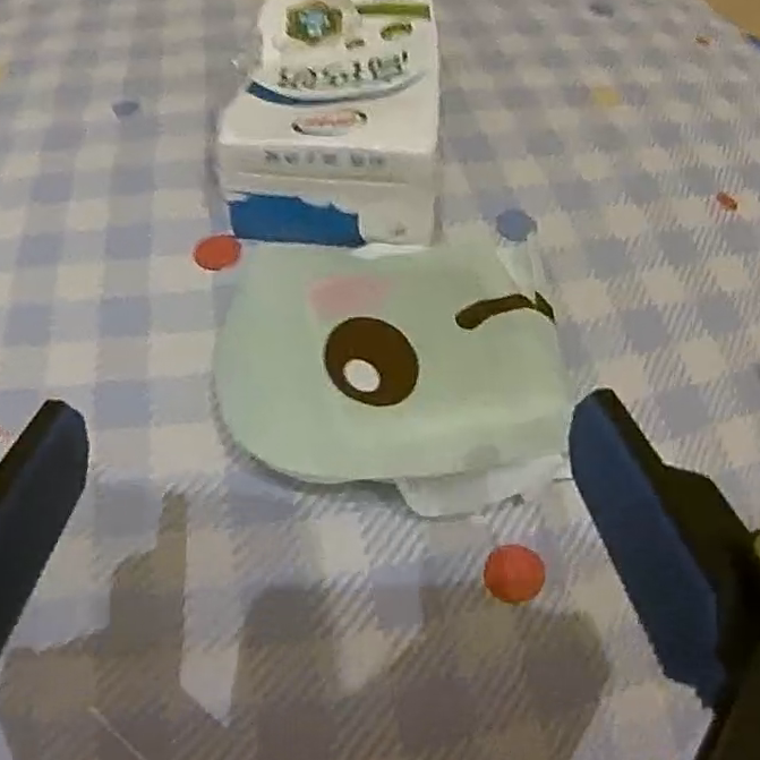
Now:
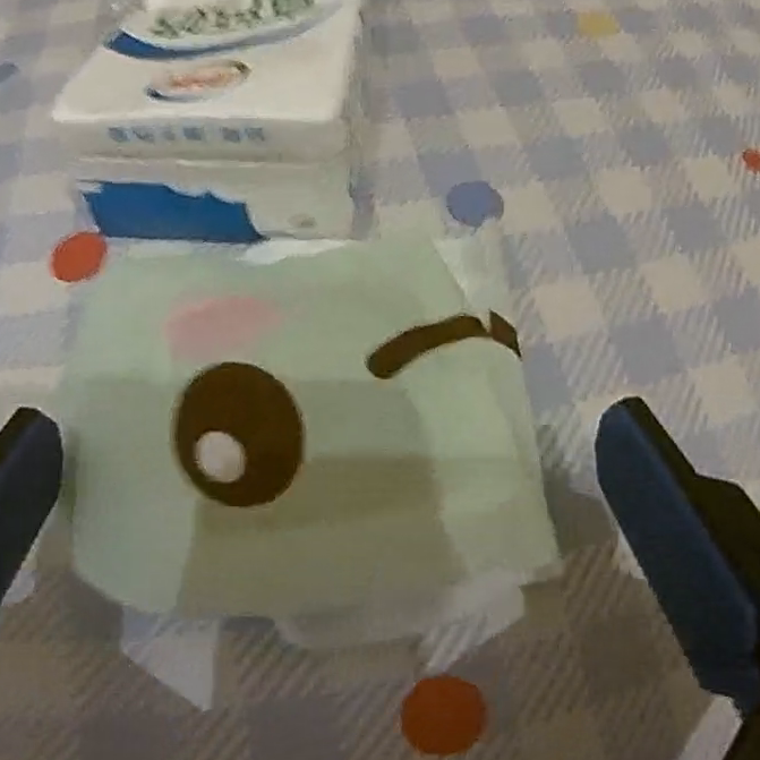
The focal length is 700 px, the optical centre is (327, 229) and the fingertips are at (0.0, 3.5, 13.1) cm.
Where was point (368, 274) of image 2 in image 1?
[448, 266]
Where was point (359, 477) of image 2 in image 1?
[458, 389]
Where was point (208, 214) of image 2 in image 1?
[327, 222]
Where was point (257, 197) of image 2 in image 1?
[367, 210]
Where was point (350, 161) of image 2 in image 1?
[435, 187]
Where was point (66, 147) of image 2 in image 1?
[226, 164]
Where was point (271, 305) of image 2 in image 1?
[383, 282]
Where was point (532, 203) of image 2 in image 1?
[558, 226]
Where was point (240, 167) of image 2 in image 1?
[359, 185]
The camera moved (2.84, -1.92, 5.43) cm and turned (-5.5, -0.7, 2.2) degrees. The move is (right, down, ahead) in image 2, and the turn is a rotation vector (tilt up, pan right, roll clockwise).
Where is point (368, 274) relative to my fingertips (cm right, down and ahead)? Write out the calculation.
Same point in image 1: (448, 266)
Lens distortion: small
Corrected for the turn = (448, 266) rotated by (5.5, 0.7, -2.2) degrees = (457, 194)
Shift in x = 457 − 368 = 89 px
Pixels from centre = 457 − 327 = 130 px
Depth = (focal length × move right − pixels from centre × move ahead) / shift = (700 × 2.84 − 130 × 5.43) / 89 = (1988 − 705.9) / 89 = 1282.1 / 89 = 14.4 cm
Right of the camera = (x − centre x) × depth / focal length = (368 − 327) × 14.4 / 700 = 0.8 cm
Down from the camera = (y − centre y) × depth / focal length = (274 − 229) × 14.4 / 700 = 0.9 cm
From the fingertips = (right, down, depth) − fingertips = (0.8, 0.9, 14.4) − (0.0, 3.5, 13.1) = (0.8, -2.6, 1.3) cm
Would the fingertips close on that exact spot? no
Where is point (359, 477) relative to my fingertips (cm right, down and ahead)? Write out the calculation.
Same point in image 1: (458, 389)
Lens distortion: small
Corrected for the turn = (458, 389) rotated by (5.5, 0.7, -2.2) degrees = (469, 315)
Shift in y = 315 − 477 = -162 px
Pixels from centre = 315 − 229 = 86 px
Depth = (focal length × move down − pixels from centre × move ahead) / shift = (700 × (-1.92) − 86 × 5.43) / (-162) = (-1344 − 466.98) / (-162) = -1810.98 / (-162) = 11.2 cm
Right of the camera ≈ 0.5 cm
Down from the camera ≈ 4.2 cm
From the fingertips = (right, down, depth) − fingertips = (0.5, 4.2, 11.2) − (0.0, 3.5, 13.1) = (0.5, 0.7, -1.9) cm
Would the fingertips close on that exact spot? yes
